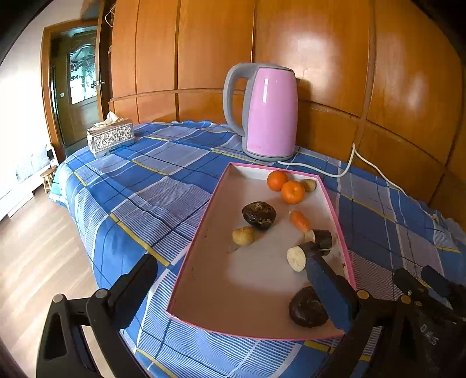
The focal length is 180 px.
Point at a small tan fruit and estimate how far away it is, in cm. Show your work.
Location: (243, 235)
Opposite edges: (233, 239), (253, 233)
Span in pixels = √((253 - 233)² + (239 - 233)²) = 21 px
Real span ≈ 2.6 cm
Depth = focal length × real span / span in pixels = 180 × 2.6 / 21 = 22.3 cm
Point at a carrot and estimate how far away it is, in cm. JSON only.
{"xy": [298, 219], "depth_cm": 24.8}
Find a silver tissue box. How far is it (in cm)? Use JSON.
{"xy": [104, 138], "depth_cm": 45.9}
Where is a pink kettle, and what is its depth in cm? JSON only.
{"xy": [267, 131], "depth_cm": 39.5}
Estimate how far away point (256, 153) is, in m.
0.432
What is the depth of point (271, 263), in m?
0.208
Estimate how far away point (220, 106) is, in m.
0.645
